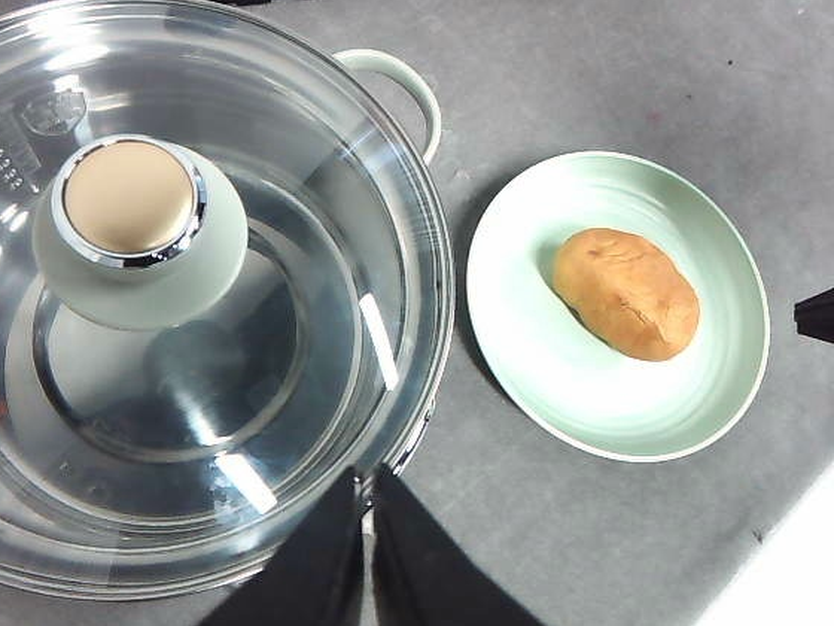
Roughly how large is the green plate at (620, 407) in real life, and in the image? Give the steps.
Actual size ≈ 20.6 cm
Opposite edges: (502, 190), (733, 422)
Size in pixels = √((733 − 502)² + (422 − 190)²) = 327 px
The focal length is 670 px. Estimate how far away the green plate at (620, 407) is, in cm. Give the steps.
Distance = focal length × actual size ÷ size in pixels = 670 × 20.6 ÷ 327 = 42.2 cm
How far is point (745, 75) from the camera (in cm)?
53.1
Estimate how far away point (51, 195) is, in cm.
22.6
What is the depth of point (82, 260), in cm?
21.5
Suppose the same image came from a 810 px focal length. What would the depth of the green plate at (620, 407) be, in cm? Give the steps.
Distance = focal length × actual size ÷ size in pixels = 810 × 20.6 ÷ 327 = 51.0 cm
